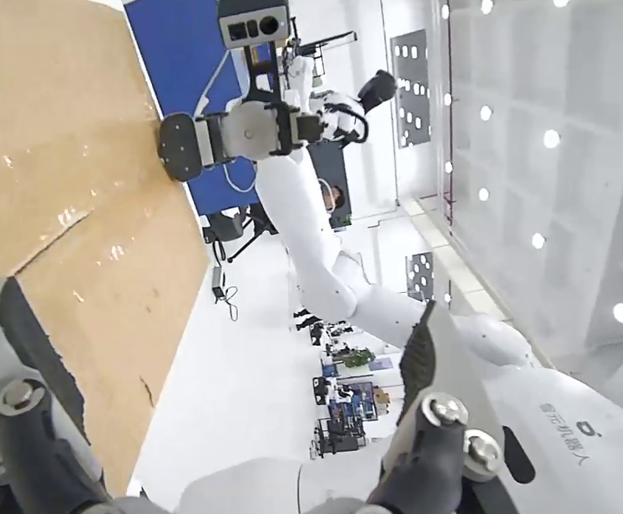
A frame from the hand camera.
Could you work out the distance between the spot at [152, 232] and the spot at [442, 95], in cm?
~779.2cm

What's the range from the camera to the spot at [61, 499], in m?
~0.053m

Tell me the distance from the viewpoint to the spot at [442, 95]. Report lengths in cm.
~715.8cm

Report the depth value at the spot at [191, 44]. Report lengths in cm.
~99.7cm

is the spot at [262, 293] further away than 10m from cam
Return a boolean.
false

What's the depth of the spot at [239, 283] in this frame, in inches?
~144.4in

